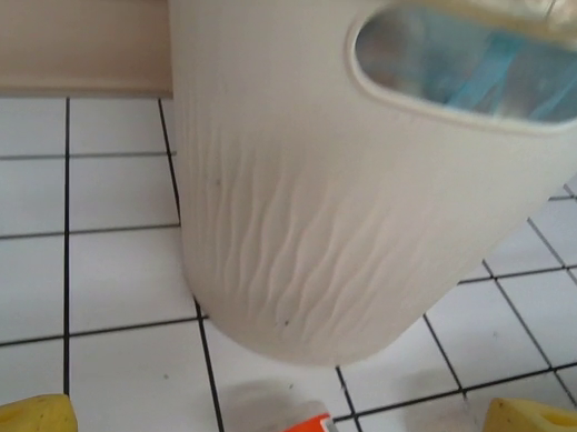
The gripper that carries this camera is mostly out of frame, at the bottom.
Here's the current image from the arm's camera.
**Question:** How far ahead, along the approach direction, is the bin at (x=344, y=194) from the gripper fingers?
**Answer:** Approx. 103 mm.

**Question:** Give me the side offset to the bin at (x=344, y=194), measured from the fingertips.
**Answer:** 27 mm to the right, roughly.

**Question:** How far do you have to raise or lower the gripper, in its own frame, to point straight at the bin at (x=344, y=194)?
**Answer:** That's 16 mm up, gripper frame.

